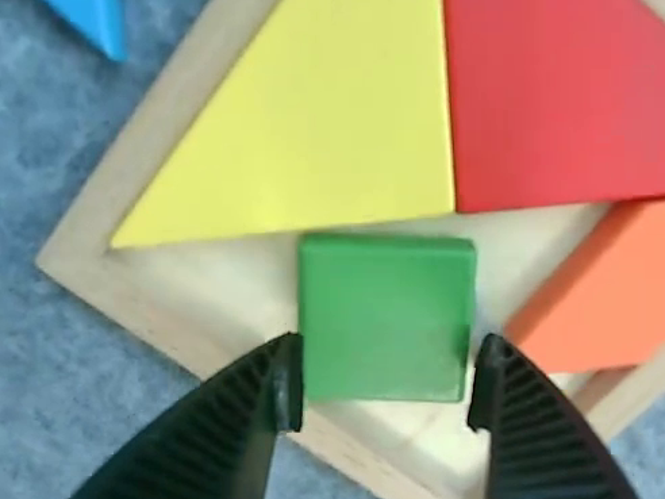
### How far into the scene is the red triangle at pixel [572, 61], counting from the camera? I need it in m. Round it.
0.11 meters

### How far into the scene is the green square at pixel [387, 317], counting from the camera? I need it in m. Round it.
0.12 meters

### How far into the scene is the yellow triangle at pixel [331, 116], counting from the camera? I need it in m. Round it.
0.11 meters

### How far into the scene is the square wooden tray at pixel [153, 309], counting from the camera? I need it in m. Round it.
0.13 meters

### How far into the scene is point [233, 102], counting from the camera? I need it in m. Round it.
0.11 meters

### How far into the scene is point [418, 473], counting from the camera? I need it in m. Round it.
0.14 meters

